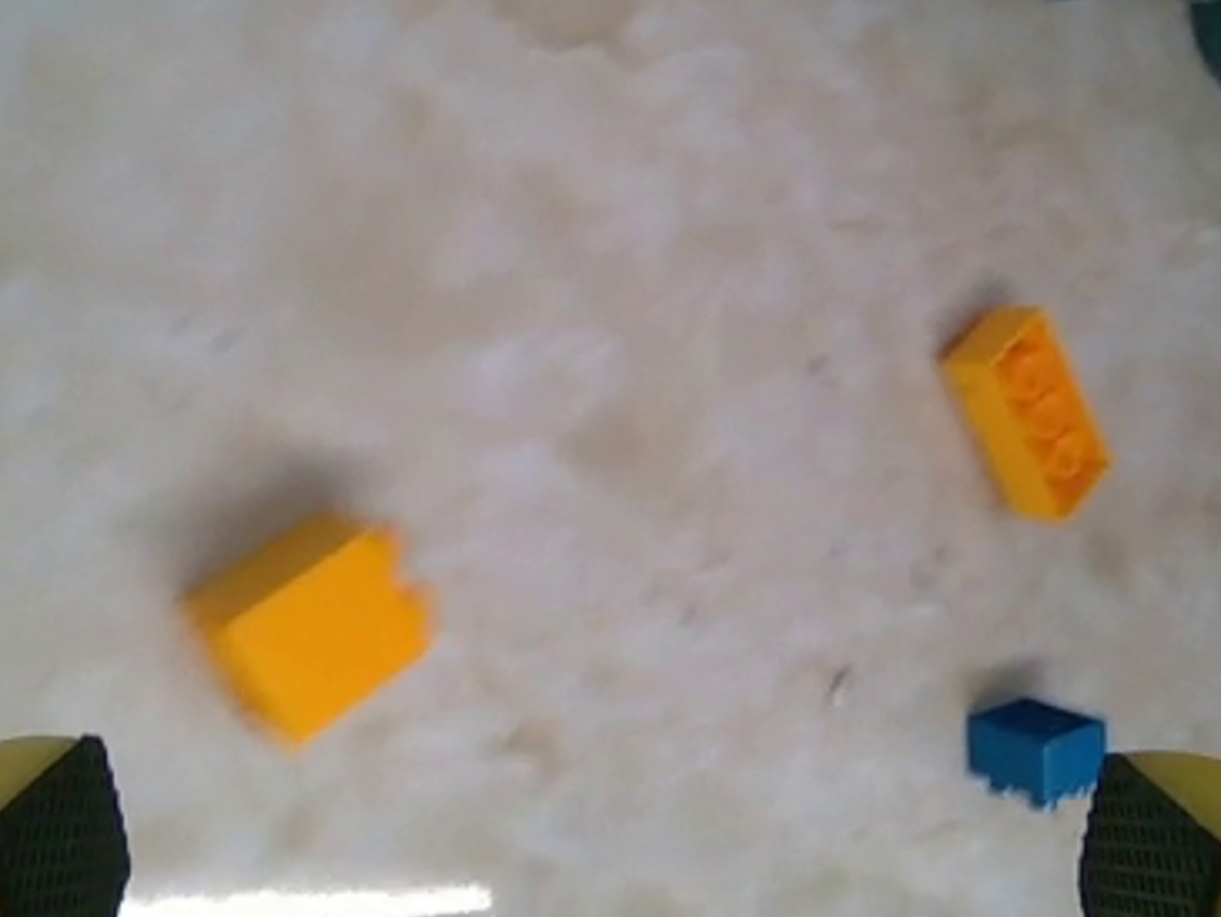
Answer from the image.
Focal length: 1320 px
- If this photo were rotated 360 degrees, which side would the orange lego at 1011,386 be on, right or left?
= right
- Should someone behind the camera, looking the same way, grab the blue lego at 1035,751 with their right or left hand if they want to reach across their body?
= left
- If your eyes travel up the frame, which of the orange lego at 1011,386 or the blue lego at 1035,751 is the final one they meet?
= the orange lego
